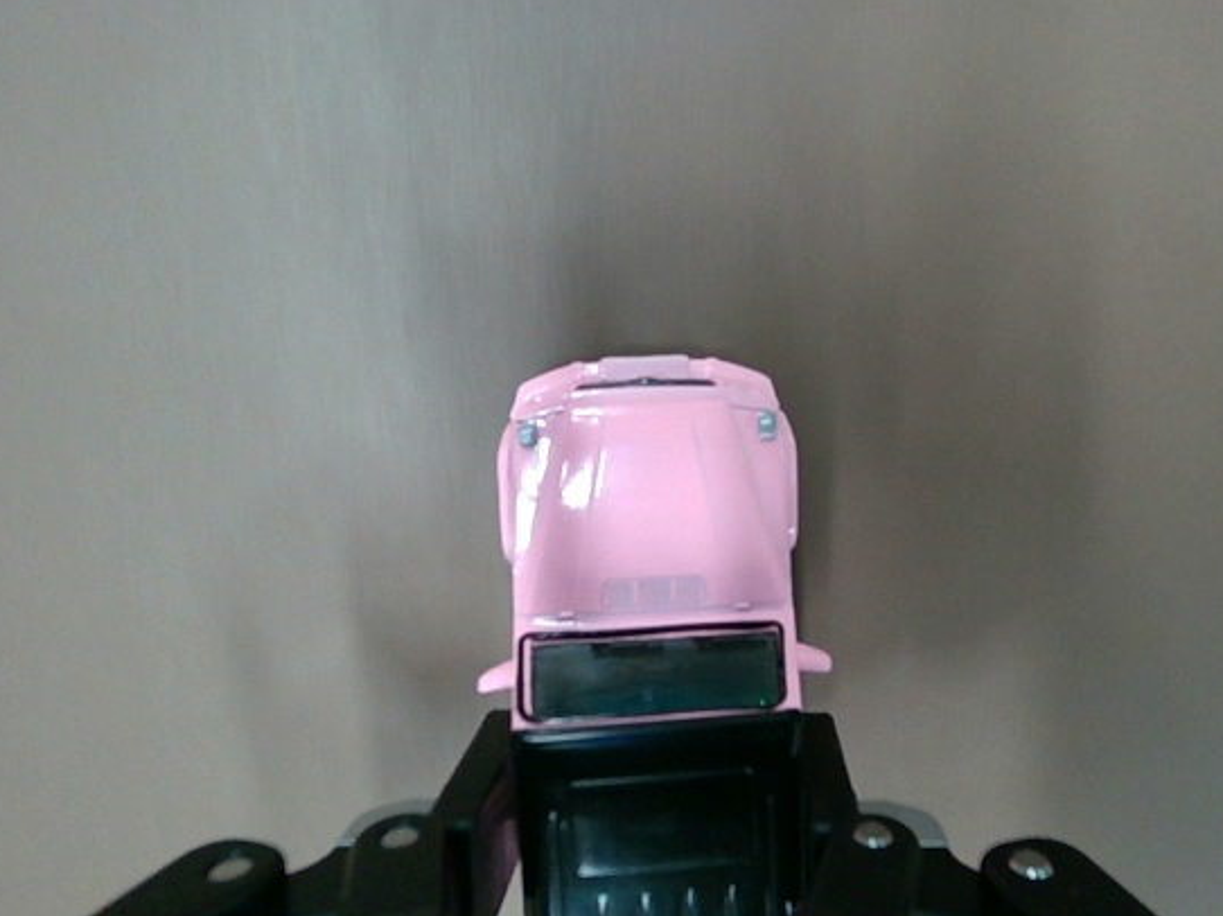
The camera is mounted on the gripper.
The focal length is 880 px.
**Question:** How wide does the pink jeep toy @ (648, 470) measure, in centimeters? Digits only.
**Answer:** 5.0

